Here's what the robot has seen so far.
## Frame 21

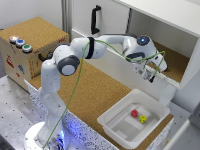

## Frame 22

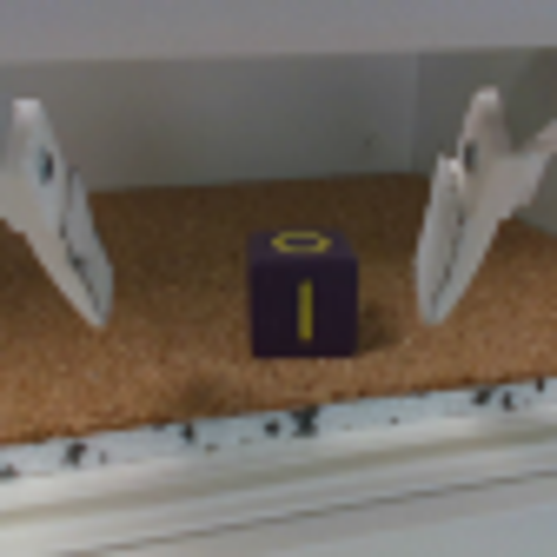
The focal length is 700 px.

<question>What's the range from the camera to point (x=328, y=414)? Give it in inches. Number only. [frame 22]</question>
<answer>7.7</answer>
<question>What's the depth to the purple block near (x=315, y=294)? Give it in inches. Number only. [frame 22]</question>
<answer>8.2</answer>
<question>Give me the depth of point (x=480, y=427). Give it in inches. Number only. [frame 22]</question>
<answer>8.0</answer>
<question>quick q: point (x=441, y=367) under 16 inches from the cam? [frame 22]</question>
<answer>Yep</answer>
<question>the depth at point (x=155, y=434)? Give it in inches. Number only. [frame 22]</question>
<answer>7.3</answer>
